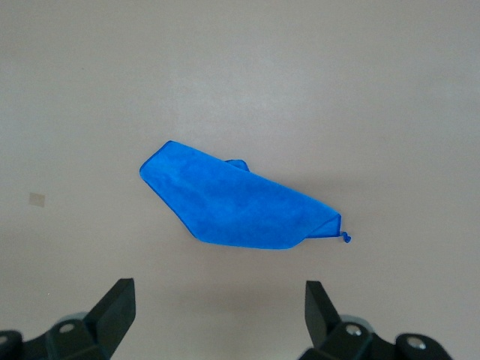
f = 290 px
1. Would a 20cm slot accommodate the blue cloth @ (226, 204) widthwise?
yes
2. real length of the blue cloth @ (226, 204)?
approximately 39.2cm
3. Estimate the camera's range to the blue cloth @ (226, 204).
approximately 53.6cm
